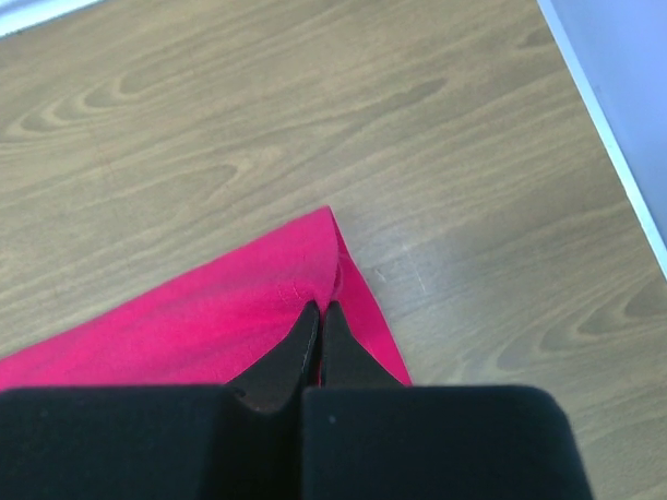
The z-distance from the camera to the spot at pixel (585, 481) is thirty millimetres.
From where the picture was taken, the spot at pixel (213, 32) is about two hundred seventy-two millimetres away.
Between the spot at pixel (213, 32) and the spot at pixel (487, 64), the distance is one hundred seventy-one millimetres.
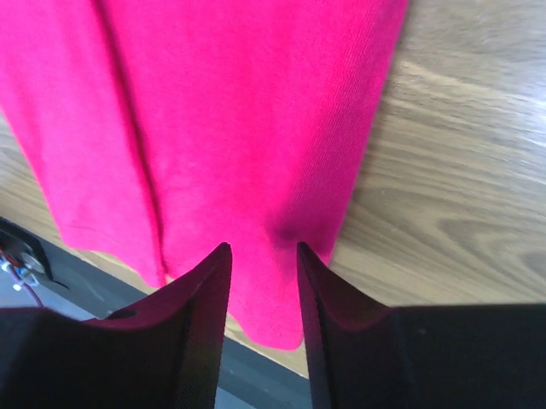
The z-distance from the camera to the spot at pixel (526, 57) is eighty-four millimetres.
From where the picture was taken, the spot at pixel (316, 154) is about one hundred twenty-three millimetres away.
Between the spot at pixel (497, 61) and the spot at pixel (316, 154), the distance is fifty-nine millimetres.
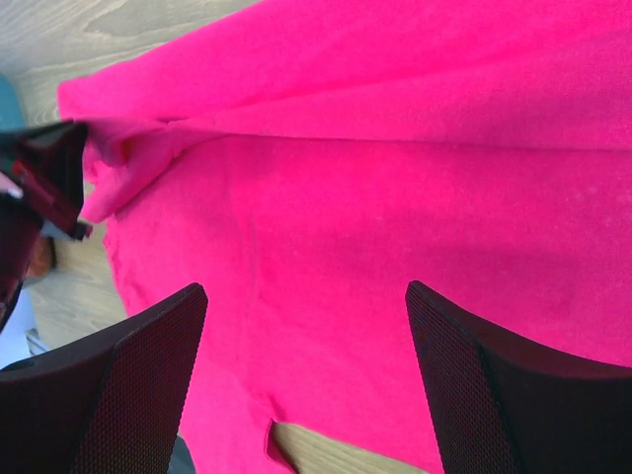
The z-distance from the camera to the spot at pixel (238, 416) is three hundred eighty-four millimetres.
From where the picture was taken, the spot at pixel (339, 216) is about two hundred sixty-five millimetres away.
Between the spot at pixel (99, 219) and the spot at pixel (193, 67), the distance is two hundred sixteen millimetres.
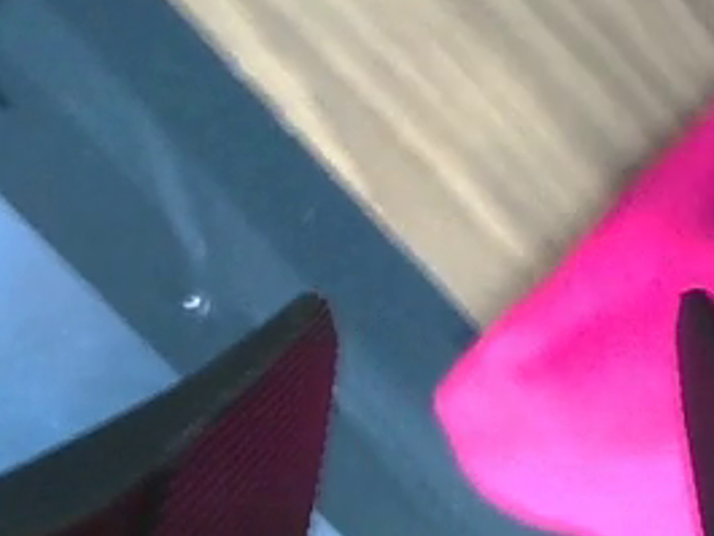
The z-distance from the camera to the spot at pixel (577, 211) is one hundred seventy-eight millimetres.
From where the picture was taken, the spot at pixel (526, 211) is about one hundred eighty-six millimetres away.
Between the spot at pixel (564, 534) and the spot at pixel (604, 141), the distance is one hundred twenty-three millimetres.
